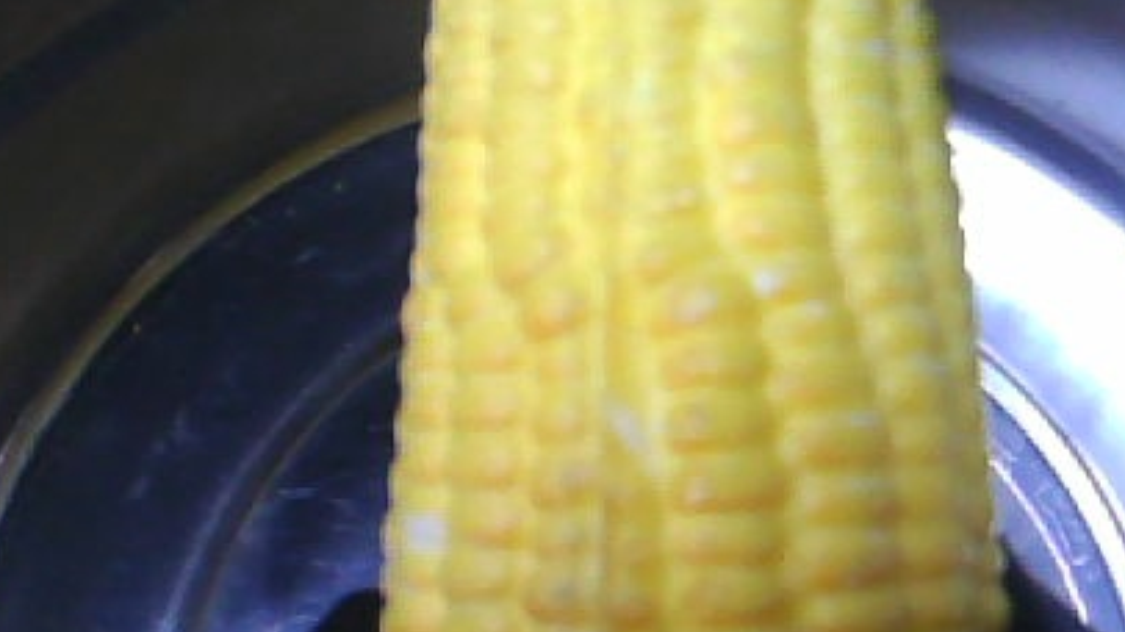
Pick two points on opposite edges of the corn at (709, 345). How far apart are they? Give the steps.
True span ≈ 4.0 cm
Edges: (402, 354), (972, 338)
Span in the image = √((972 - 402)² + (354 - 338)²) = 570 px
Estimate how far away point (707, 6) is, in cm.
9.3
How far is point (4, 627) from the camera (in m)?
0.173
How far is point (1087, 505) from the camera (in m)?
0.183
